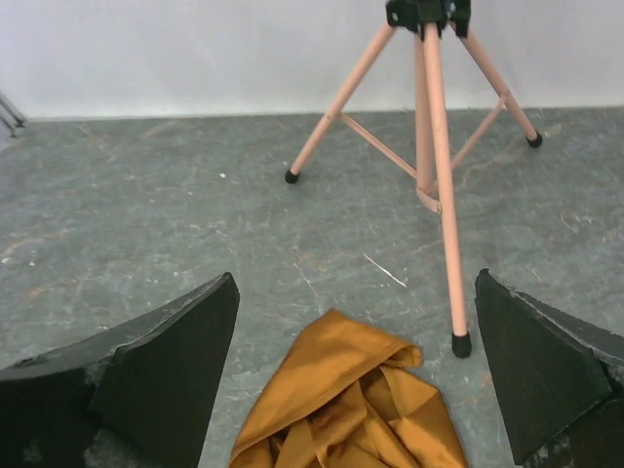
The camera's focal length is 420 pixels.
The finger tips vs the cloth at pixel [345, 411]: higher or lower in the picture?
The finger tips are higher in the picture.
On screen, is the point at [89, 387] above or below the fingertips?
In the photo, the point at [89, 387] is below the fingertips.
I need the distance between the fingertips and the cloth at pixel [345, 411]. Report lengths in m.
It's 0.272 m.
